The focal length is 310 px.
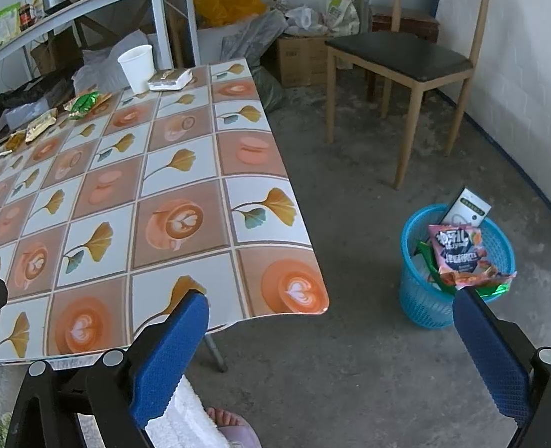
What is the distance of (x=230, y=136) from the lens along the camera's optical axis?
1.222 ft

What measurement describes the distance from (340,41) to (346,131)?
403 millimetres

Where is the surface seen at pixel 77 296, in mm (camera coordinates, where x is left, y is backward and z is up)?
(186, -234, -67)

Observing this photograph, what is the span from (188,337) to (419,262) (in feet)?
1.92

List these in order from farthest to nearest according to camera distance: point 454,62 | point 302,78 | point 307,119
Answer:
point 302,78
point 307,119
point 454,62

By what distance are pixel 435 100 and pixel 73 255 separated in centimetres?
159.6

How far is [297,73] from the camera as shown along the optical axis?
1.43m

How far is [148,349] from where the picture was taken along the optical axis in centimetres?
8.0

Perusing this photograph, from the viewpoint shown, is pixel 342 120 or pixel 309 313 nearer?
pixel 309 313

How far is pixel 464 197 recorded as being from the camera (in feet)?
1.77

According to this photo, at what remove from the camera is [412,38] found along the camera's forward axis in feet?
2.74

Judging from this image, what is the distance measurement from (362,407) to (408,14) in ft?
4.81

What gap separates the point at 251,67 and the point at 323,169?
63.6 centimetres

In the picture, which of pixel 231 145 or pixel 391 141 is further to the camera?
pixel 391 141

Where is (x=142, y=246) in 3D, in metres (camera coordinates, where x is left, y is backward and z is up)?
(0.124, -0.265, -0.021)

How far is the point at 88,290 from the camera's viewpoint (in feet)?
0.78

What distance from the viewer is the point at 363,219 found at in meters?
0.86

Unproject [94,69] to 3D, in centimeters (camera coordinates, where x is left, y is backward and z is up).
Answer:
(92.4, -116.7, 71.4)

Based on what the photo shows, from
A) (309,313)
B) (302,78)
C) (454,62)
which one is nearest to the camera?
(309,313)

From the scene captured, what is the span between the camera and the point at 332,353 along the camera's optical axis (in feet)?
2.05

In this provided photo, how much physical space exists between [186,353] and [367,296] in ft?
2.19

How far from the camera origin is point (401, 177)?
89.6cm

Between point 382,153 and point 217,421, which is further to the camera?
point 382,153
